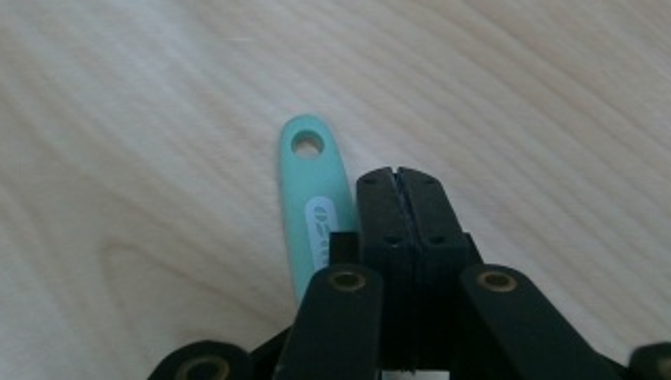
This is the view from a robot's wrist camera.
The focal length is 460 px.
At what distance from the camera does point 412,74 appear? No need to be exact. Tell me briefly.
About 127mm from the camera.
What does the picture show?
A black gripper with closed jaws is over a pale wood-grain surface, next to a mint-green handle with a hole in its end.
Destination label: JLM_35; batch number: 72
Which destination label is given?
The destination label is JLM_35.
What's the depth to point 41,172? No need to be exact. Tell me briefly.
Around 114mm.
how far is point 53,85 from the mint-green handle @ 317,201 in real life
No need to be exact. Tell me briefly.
Looks like 76mm.
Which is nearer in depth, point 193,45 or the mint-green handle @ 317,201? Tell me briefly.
Looks like the mint-green handle @ 317,201.
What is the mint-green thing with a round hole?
A handle, perhaps of a utensil
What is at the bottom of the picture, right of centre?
A black gripper
